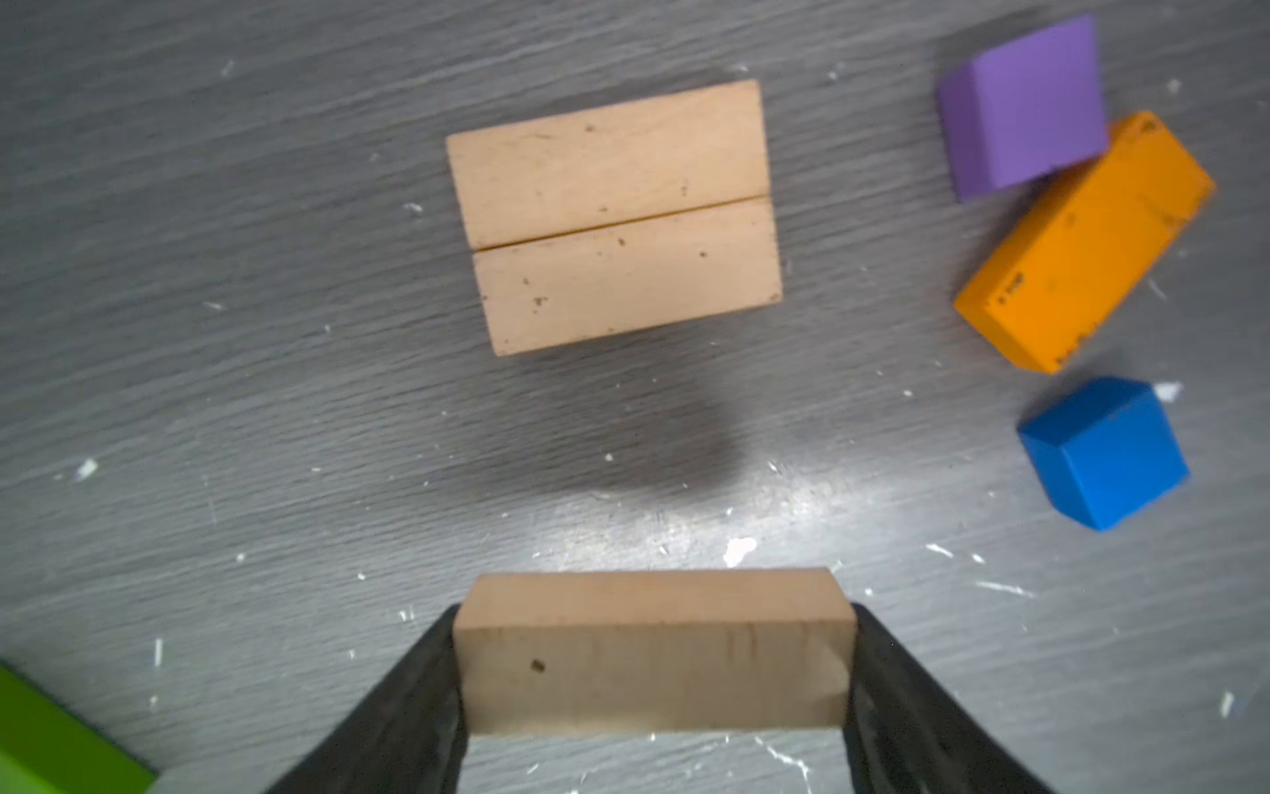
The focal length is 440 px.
Operator: Along the horizontal axis of the image, is the plain tan block at 557,175 left or right of the orange brick at 1118,208?
Robot: Left.
Operator: In this photo, with respect to the purple cube at 1020,103, does the plain tan block at 557,175 appear left or right?
Robot: Left.
